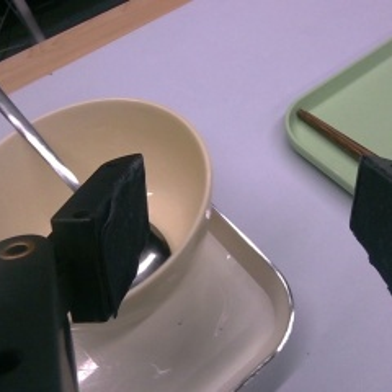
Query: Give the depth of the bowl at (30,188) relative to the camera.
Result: 20.6 cm
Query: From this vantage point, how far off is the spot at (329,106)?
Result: 26.5 cm
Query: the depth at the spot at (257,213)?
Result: 22.0 cm
